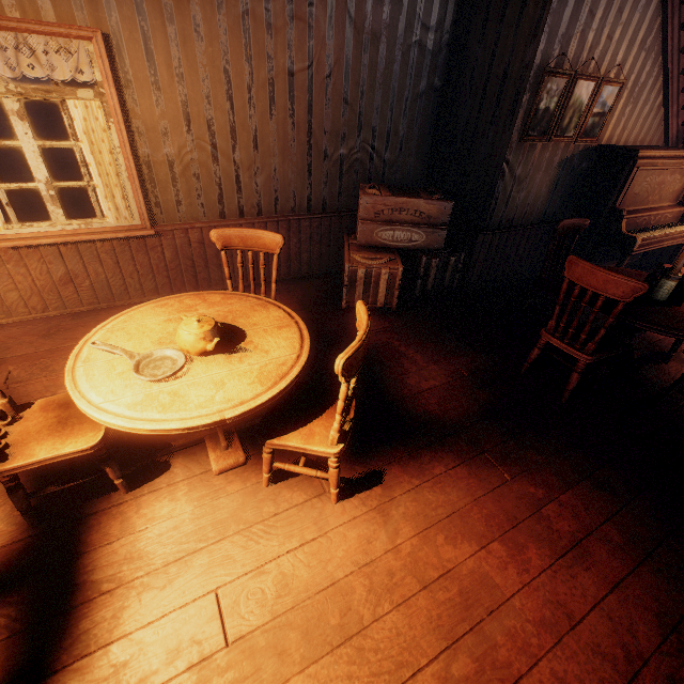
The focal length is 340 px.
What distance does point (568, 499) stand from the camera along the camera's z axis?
2334 millimetres

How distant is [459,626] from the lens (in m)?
1.72

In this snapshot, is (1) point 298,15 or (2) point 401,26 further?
(2) point 401,26

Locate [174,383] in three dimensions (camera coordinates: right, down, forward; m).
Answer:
(-0.91, 0.22, 1.86)

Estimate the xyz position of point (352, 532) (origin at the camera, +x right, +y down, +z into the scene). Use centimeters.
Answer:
(6, 115, 206)

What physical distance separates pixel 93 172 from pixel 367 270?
2.86 meters

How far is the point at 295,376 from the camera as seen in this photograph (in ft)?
6.49

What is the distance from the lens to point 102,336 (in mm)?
2156

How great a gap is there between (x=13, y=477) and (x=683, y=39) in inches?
305

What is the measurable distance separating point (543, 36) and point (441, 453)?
4.09 m

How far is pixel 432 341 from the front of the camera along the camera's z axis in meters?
3.80

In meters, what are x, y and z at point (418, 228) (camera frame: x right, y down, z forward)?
(0.92, -1.37, 4.12)

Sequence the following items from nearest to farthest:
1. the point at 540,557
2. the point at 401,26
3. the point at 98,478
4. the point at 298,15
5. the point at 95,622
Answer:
the point at 95,622 → the point at 540,557 → the point at 98,478 → the point at 298,15 → the point at 401,26

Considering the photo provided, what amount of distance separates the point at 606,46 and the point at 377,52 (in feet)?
8.24

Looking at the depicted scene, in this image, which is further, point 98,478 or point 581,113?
point 581,113

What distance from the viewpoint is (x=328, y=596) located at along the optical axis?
179 centimetres

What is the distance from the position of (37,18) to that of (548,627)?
5.29 m

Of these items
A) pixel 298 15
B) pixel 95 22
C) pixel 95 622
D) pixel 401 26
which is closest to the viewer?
pixel 95 622

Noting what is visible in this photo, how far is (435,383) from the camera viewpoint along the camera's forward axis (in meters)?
3.23

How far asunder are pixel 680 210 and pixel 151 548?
763 centimetres

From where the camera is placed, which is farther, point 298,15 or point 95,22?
point 298,15

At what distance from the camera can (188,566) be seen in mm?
1861

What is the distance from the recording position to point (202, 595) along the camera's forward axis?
5.77ft
